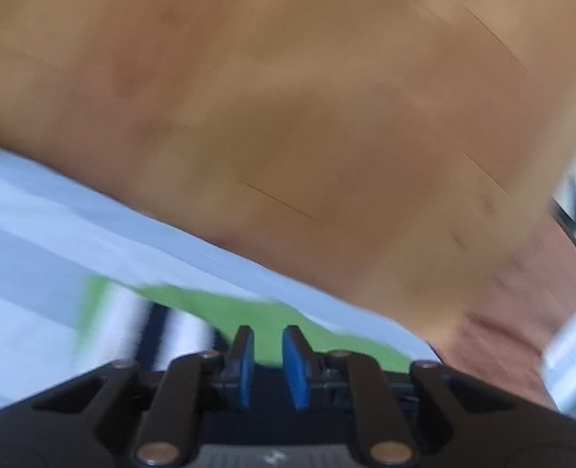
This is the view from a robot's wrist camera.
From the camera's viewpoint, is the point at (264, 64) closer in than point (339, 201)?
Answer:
Yes
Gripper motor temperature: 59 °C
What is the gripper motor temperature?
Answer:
59 °C
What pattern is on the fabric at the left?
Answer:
Stripes
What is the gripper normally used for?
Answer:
Grasping objects
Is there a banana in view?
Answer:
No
